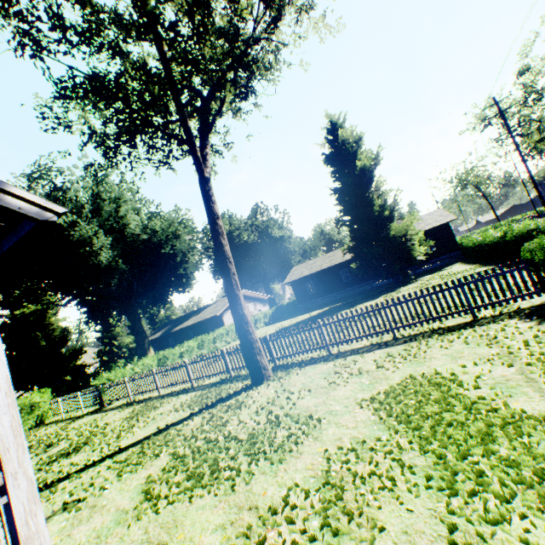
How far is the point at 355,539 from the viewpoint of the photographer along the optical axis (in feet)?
9.57

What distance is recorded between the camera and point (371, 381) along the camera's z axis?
683 cm

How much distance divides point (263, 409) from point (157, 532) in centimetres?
370

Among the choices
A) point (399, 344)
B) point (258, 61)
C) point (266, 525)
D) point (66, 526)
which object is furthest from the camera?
point (258, 61)

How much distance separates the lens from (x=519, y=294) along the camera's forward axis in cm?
834

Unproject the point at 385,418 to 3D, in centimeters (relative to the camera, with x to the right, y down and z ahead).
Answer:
(203, 263, 491)

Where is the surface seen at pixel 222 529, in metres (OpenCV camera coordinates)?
(-0.68, 3.52, 3.73)

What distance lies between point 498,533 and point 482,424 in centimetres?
176

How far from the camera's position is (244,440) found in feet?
19.5

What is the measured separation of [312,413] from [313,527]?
2993mm

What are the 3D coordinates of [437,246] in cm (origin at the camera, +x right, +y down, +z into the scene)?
(1859, -293, 3075)

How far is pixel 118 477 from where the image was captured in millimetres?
6305

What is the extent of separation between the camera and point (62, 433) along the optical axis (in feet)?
44.3

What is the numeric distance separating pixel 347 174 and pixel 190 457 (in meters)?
29.7

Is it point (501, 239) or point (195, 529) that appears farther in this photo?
point (501, 239)

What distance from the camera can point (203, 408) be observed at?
9.39 metres

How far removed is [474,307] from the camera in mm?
8789

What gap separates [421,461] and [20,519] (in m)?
4.44

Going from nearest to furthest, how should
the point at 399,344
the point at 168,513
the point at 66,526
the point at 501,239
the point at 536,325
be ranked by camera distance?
the point at 168,513, the point at 66,526, the point at 536,325, the point at 399,344, the point at 501,239

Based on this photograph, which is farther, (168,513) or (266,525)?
(168,513)

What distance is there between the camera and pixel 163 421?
973 cm

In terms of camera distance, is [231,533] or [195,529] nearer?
[231,533]

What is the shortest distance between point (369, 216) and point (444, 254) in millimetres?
10284
